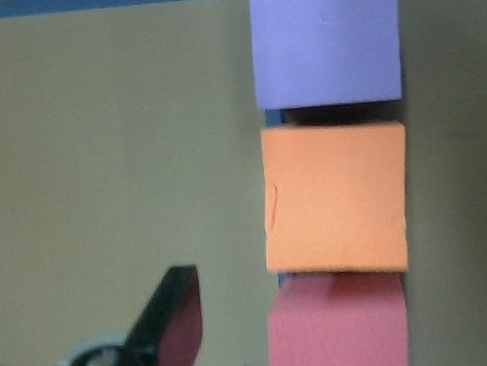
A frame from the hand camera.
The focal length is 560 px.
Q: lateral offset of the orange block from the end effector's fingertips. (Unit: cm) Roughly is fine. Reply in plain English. For the orange block: 1 cm left.
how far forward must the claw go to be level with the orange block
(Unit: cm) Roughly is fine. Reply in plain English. Roughly 6 cm.
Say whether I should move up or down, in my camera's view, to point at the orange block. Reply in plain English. Up, as the camera sees it.
